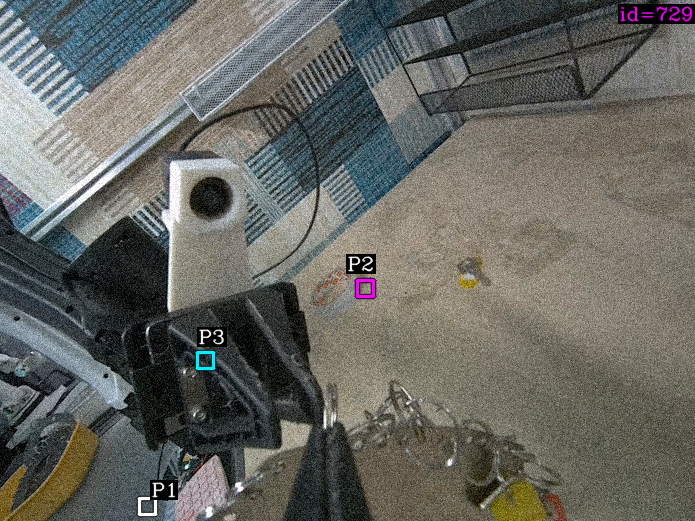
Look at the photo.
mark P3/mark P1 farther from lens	mark P1
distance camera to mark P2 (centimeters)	52.2
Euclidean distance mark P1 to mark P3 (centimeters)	49.7
